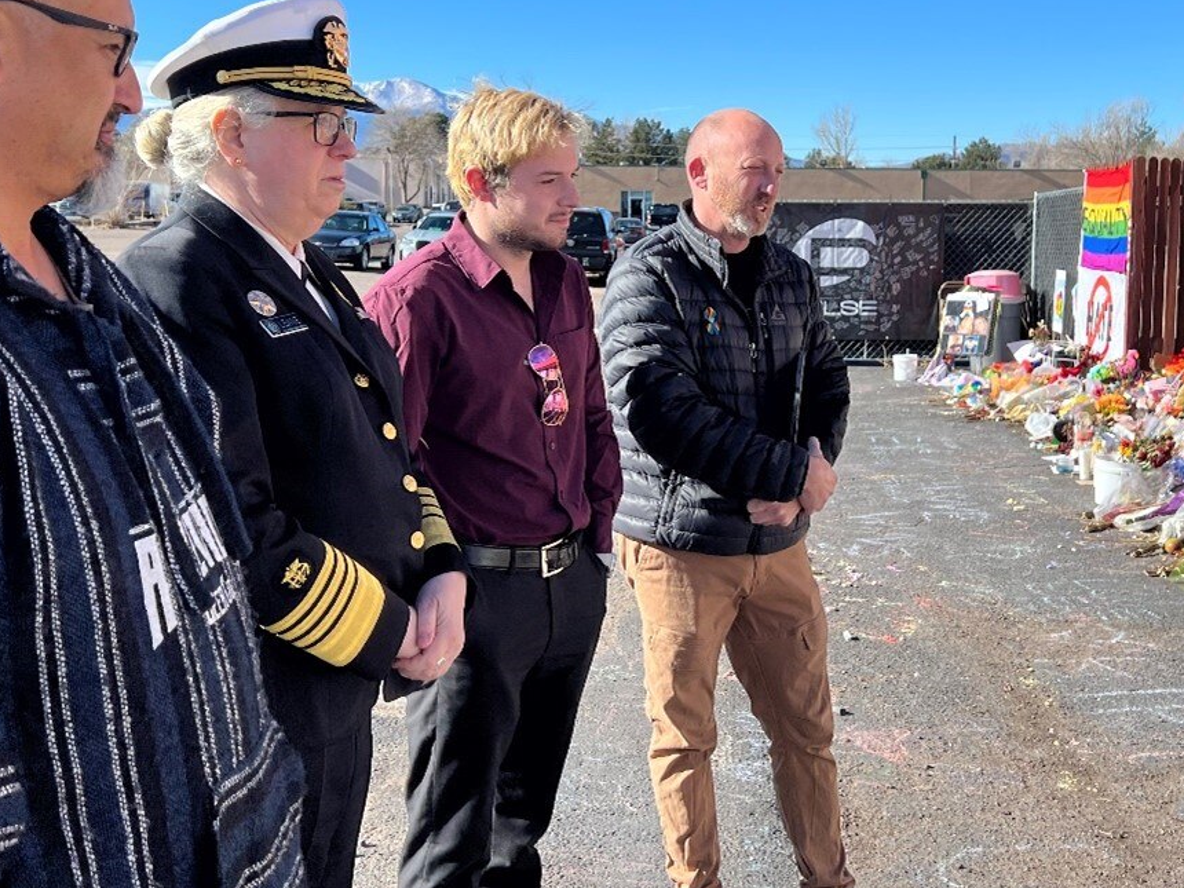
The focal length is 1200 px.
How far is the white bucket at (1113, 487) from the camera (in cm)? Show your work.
Edge pixels: (1109, 454), (1109, 511)
Actual size ~ 35.8 cm
Size in the image = 511 - 454 = 57 px
Depth = focal length * actual size / size in the image = 1200 * 35.8 / 57 = 753.7 cm
